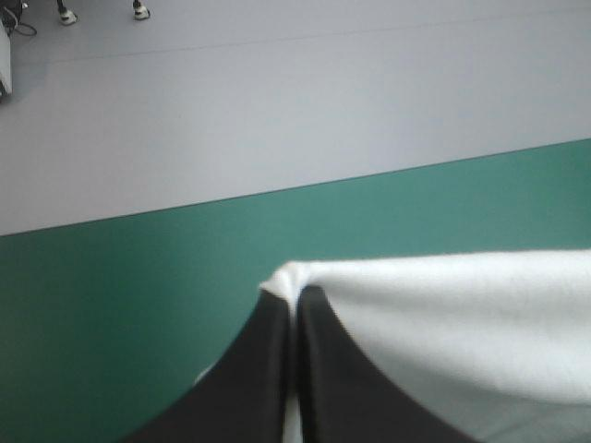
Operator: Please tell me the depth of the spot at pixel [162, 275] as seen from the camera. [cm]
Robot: 58.3 cm
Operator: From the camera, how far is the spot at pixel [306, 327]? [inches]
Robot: 3.7 in
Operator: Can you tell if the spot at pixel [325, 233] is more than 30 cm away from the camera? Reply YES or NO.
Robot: YES
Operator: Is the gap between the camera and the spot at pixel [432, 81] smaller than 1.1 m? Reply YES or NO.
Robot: YES
